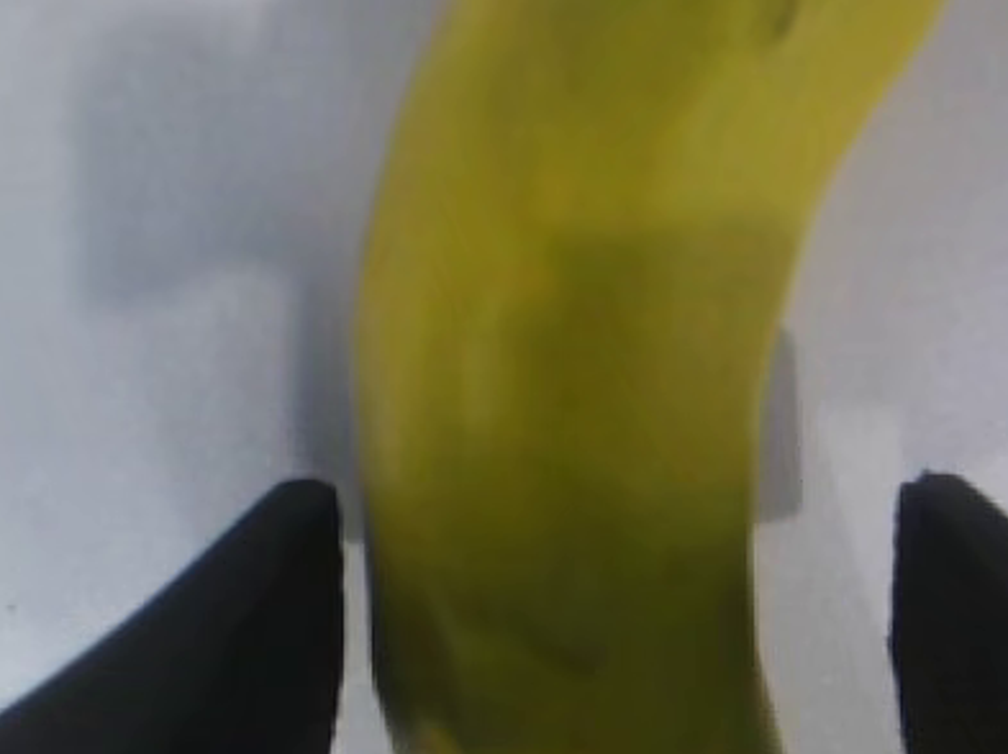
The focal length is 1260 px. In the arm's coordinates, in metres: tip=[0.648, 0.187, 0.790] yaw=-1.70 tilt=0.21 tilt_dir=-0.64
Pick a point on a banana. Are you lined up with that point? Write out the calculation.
Banana: at (688, 6)
Where the gripper would land: (620, 565)
Offset right in the picture ≈ 0.002 m
Offset up in the picture ≈ 0.053 m
Picture right, in the arm's axes = (cos(yaw), sin(yaw)) = (cos(-1.70), sin(-1.70)) = (-0.129, -0.992)
Picture up, in the arm's axes = (-sin(yaw), cos(yaw)) = (0.992, -0.129)
Move = offset right × picture right + offset up × picture up = 0.002 × (-0.129, -0.992) + 0.053 × (0.992, -0.129) = (0.052, -0.009) m
Target = tip + move = (0.648, 0.187) + (0.052, -0.009) = (0.700, 0.178) m
Distance to move = √(0.052² + (-0.009)²) = 0.053 m
Lined up (within 0.02 m)? 0.053 ≥ 0.02, so no
